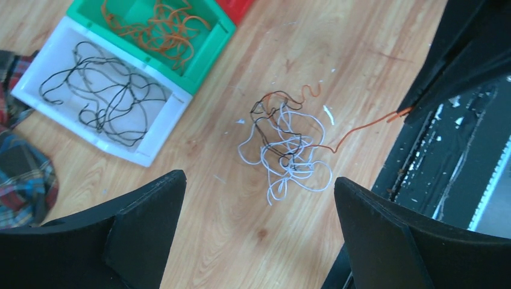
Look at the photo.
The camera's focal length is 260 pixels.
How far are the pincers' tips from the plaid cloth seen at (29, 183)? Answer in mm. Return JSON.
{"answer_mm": 403}
